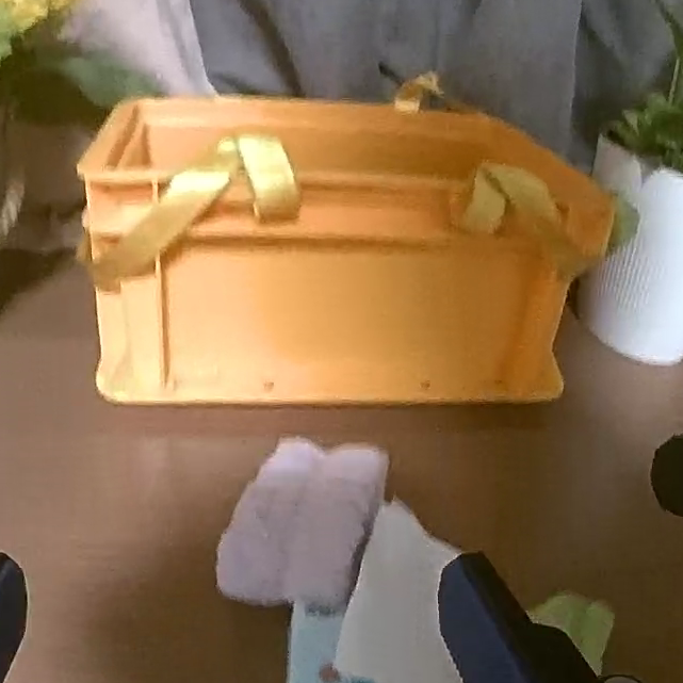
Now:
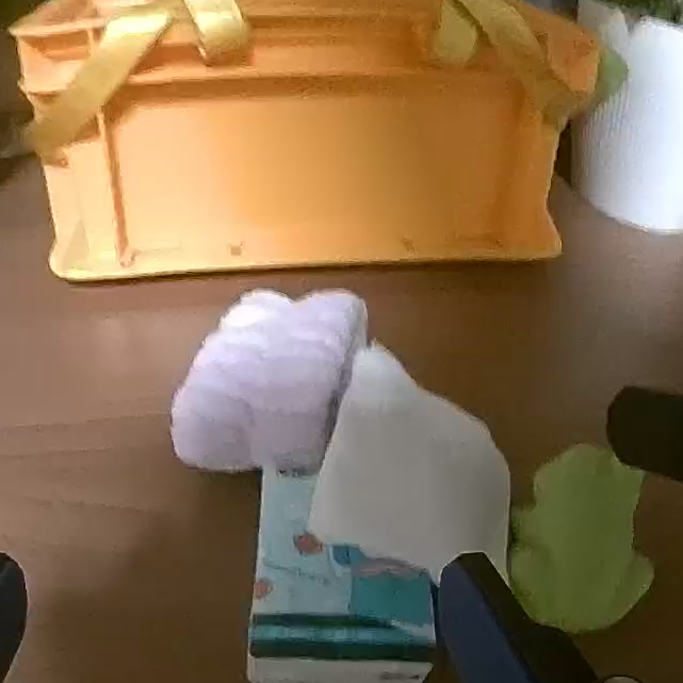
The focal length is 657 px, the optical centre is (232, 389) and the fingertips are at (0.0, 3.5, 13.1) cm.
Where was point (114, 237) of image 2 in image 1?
[159, 365]
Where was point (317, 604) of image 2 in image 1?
out of view
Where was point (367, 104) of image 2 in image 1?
[399, 263]
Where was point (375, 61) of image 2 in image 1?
[410, 225]
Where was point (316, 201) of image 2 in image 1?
[345, 346]
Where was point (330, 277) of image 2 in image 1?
[355, 421]
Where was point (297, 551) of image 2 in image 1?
[321, 681]
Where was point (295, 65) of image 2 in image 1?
[338, 226]
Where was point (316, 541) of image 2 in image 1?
[338, 674]
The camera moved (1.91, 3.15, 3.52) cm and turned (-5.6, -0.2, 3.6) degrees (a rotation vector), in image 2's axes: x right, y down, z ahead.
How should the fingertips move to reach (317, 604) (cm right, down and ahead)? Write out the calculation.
In image 1: out of view, so can't triangulate
Depth ≈ 17.3 cm
Right of the camera ≈ 2.3 cm
Down from the camera ≈ 5.9 cm
From the fingertips = (right, down, depth) - fingertips = (2.3, 5.9, 17.3) - (0.0, 3.5, 13.1) = (2.3, 2.4, 4.2) cm
Would the fingertips close on that exact spot? no
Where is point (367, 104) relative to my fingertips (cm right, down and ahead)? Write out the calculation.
In image 1: (399, 263)
Lens distortion: too large to triangulate
Depth ≈ 28.9 cm
Right of the camera ≈ 6.4 cm
Down from the camera ≈ -13.6 cm
From the fingertips = (right, down, depth) - fingertips = (6.4, -13.6, 28.9) - (0.0, 3.5, 13.1) = (6.4, -17.1, 15.8) cm
Would the fingertips close on that exact spot? no
